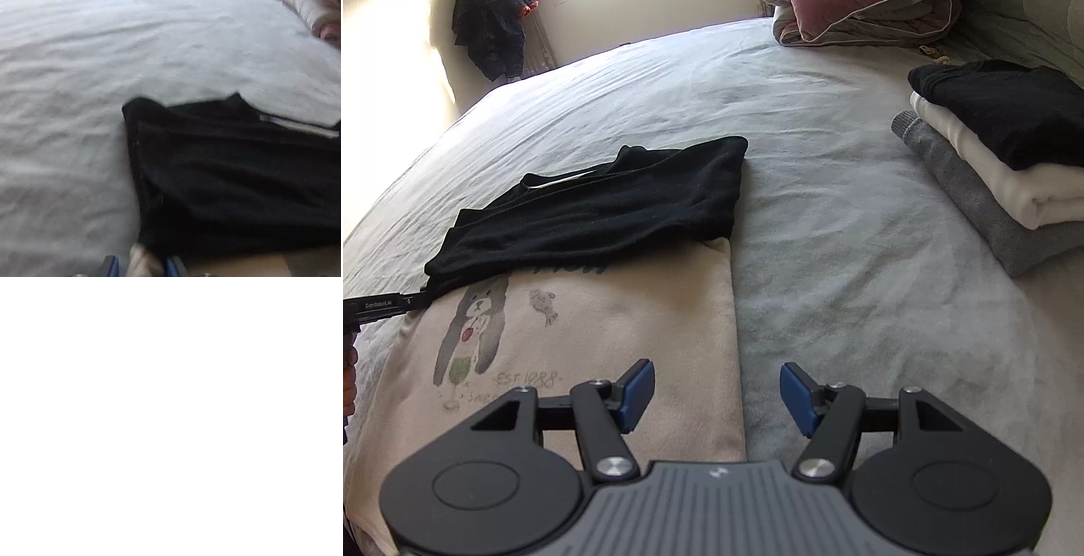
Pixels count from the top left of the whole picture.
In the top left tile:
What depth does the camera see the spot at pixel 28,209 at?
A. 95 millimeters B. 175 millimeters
B
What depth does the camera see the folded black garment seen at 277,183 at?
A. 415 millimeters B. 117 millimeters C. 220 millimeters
C
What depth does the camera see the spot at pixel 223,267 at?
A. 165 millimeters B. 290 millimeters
A
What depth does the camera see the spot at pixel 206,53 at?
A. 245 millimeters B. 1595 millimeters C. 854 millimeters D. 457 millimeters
D
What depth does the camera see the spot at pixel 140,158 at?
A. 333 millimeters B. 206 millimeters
B
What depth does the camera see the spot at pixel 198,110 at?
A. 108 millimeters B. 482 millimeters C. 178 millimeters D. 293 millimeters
D
